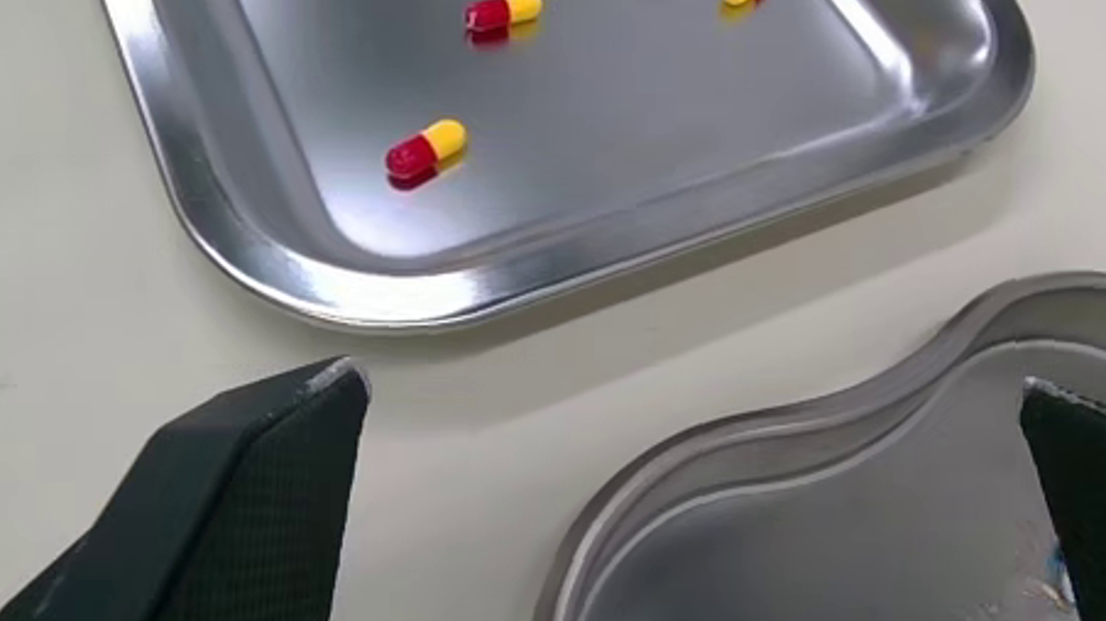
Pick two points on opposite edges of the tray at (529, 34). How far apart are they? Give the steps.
Actual size: about 21.1 cm
Edges: (116, 34), (1026, 34)
Size in the image = 1026 - 116 = 910 px
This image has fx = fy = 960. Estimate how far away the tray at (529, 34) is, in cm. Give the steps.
Depth = focal length * actual size / size in the image = 960 * 21.1 / 910 = 22.3 cm
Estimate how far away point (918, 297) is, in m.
0.22
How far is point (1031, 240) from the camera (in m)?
0.23
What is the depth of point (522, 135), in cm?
22.9
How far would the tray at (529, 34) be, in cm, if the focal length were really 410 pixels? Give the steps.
Depth = focal length * actual size / size in the image = 410 * 21.1 / 910 = 9.5 cm
